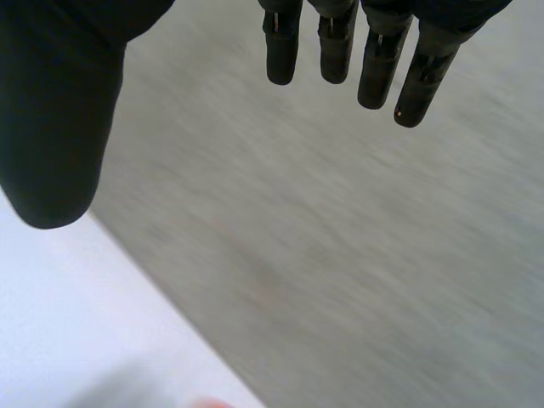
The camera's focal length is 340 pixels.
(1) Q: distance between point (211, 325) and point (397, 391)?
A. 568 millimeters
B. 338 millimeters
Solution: B. 338 millimeters
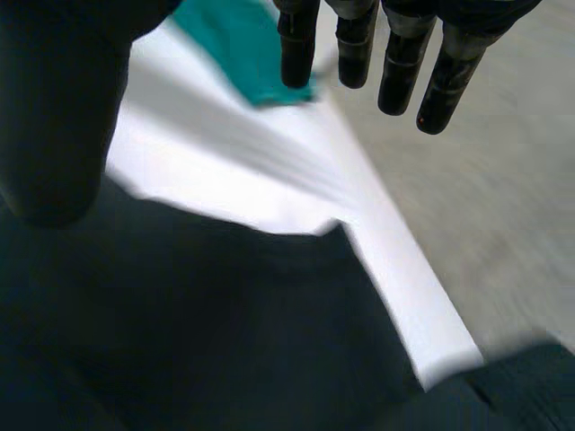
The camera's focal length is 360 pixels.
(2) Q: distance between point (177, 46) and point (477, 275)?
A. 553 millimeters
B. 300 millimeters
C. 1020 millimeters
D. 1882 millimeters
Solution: A. 553 millimeters
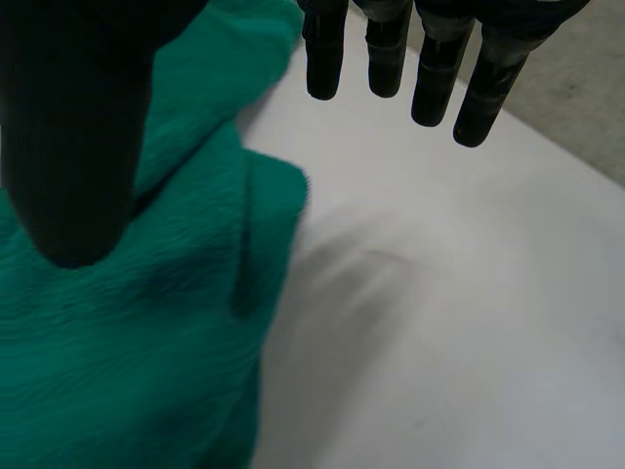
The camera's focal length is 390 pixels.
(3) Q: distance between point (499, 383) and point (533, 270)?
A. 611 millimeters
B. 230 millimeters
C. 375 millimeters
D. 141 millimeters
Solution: D. 141 millimeters
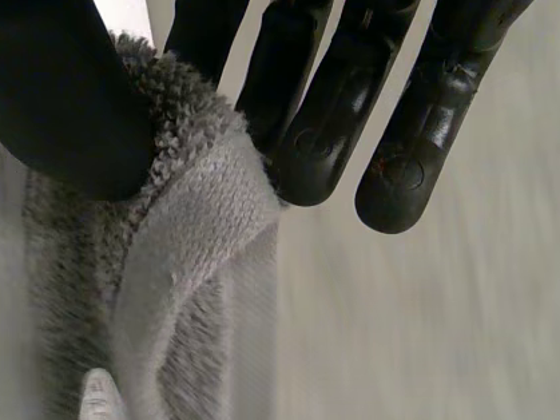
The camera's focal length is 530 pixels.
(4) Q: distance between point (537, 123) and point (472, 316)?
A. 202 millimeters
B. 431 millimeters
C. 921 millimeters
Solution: A. 202 millimeters
